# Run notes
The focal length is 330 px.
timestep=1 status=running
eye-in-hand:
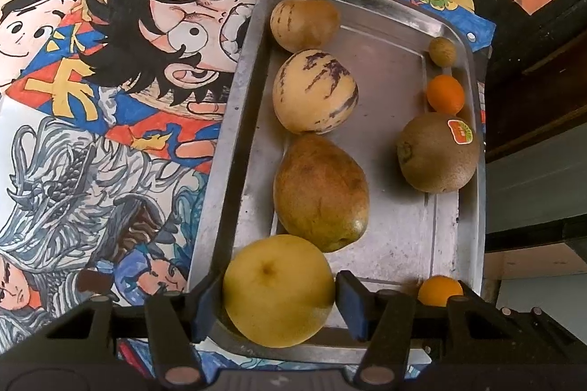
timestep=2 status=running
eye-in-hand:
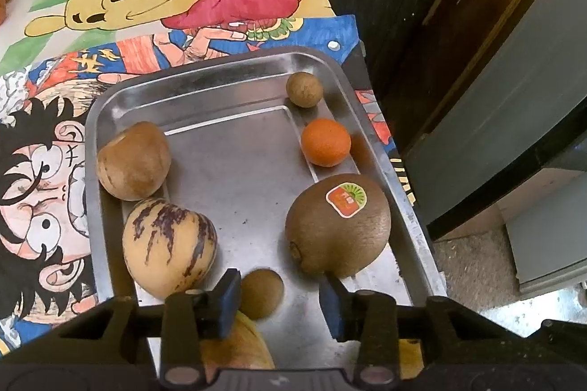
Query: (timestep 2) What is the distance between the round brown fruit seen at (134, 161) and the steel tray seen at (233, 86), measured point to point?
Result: ~0.112m.
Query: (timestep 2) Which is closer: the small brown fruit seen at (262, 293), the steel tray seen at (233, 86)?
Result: The small brown fruit.
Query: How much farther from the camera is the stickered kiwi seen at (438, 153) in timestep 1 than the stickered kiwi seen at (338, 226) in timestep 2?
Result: 0.026m.
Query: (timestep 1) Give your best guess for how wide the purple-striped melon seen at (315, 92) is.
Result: ~0.051m.
